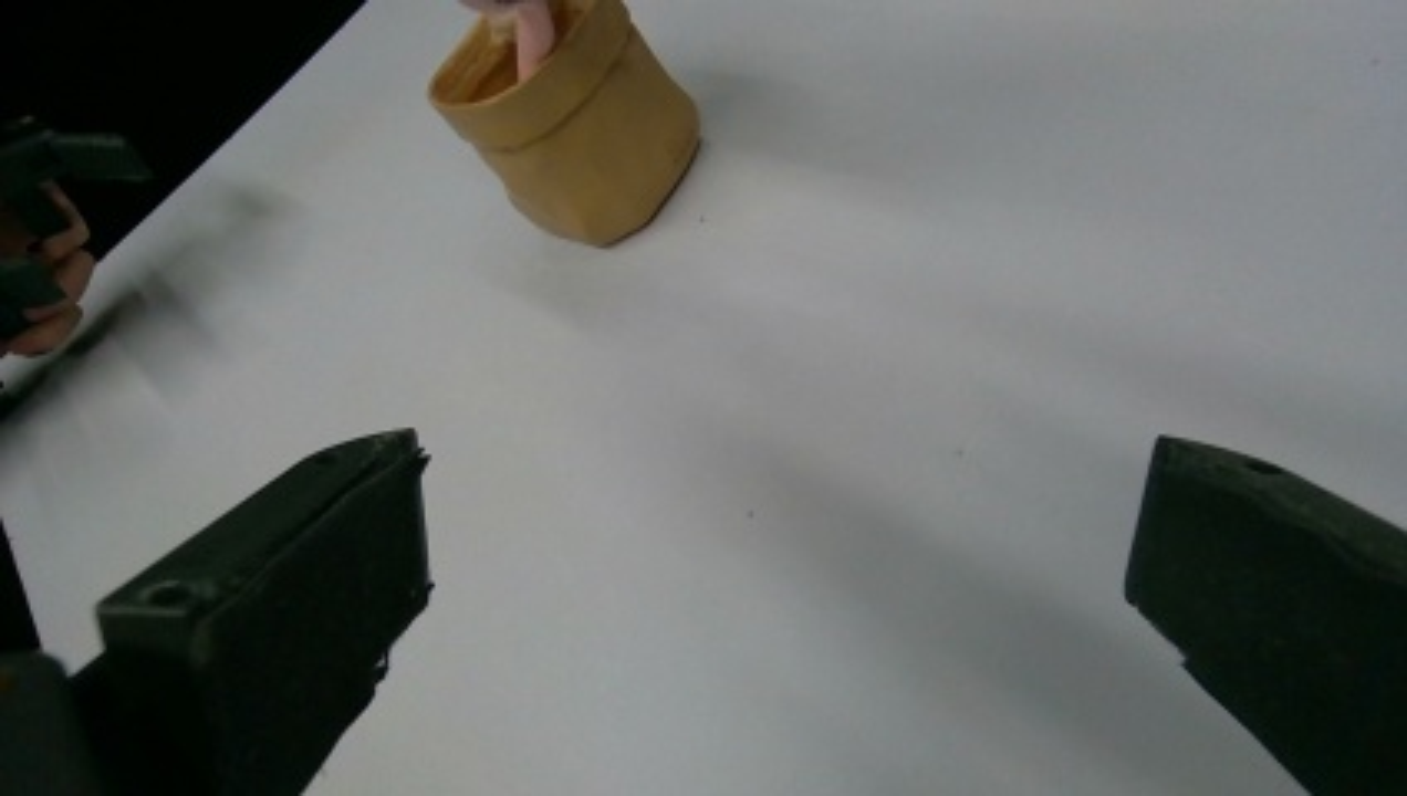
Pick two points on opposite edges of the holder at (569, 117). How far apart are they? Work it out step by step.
Physical span ≈ 7.3 cm
Edges: (499, 175), (651, 52)
Apparent span = √((651 - 499)² + (175 - 52)²) = 196 px
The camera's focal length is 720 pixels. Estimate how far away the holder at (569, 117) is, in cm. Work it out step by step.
Depth = focal length · physical span / apparent span = 720 · 7.3 / 196 = 26.8 cm
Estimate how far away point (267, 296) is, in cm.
39.6
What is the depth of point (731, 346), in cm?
24.6
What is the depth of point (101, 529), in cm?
34.5
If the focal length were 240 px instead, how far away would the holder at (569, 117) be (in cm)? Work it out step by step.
Depth = focal length · physical span / apparent span = 240 · 7.3 / 196 = 8.9 cm
